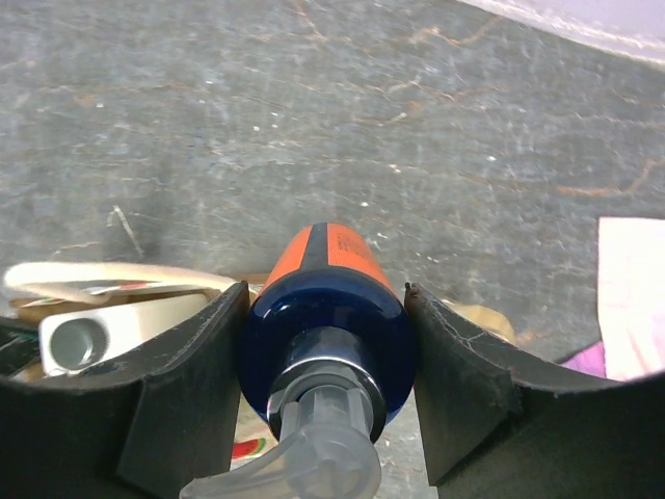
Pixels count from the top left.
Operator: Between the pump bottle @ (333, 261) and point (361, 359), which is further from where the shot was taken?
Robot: The pump bottle @ (333, 261) is more distant.
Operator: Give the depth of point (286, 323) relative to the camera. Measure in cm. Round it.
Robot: Point (286, 323) sits about 12 centimetres away.
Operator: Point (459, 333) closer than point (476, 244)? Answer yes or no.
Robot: yes
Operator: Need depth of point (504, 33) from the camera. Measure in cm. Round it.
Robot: Looks like 46 centimetres.
